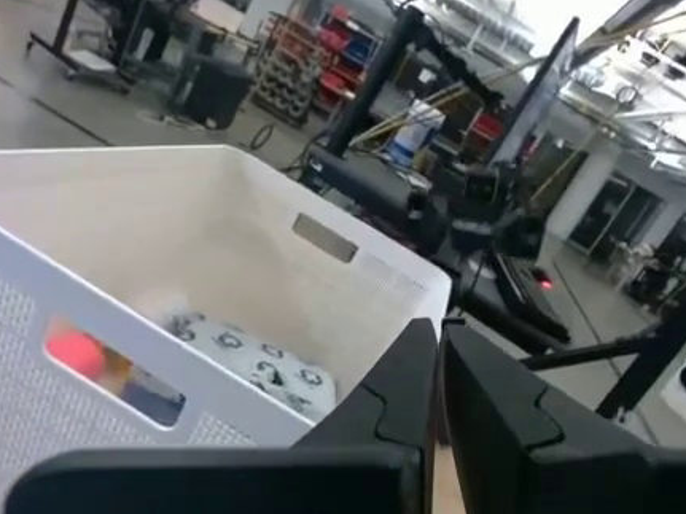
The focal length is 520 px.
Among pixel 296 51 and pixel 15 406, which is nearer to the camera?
pixel 15 406

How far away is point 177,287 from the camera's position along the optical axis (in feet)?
2.016

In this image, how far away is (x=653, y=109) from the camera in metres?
4.518

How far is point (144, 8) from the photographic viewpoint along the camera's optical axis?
4.166 m

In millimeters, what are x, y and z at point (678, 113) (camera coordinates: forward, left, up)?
(4432, -3099, 1325)

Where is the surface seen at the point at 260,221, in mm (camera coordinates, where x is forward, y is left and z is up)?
(618, 95, 42)

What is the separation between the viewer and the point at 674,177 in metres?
4.515

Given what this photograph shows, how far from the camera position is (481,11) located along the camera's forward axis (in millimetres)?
4711

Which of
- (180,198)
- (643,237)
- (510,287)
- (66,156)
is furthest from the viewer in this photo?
(643,237)

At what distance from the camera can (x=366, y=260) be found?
1.936 ft

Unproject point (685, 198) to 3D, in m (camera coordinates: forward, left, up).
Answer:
(4.505, -3.204, 0.553)

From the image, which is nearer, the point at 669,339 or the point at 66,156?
the point at 66,156

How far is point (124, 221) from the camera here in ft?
1.589

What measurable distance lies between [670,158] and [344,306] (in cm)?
505.3

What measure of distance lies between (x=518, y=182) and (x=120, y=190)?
1.679 feet

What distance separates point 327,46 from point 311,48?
152 mm

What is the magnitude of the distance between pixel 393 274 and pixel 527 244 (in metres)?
0.208

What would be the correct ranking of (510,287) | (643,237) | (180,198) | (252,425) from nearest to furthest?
1. (252,425)
2. (180,198)
3. (510,287)
4. (643,237)

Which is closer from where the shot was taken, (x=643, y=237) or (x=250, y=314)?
(x=250, y=314)

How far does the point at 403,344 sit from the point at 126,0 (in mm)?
4789

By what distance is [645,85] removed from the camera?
4.508 metres

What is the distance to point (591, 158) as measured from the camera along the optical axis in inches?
186.99

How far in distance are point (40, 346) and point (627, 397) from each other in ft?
2.677
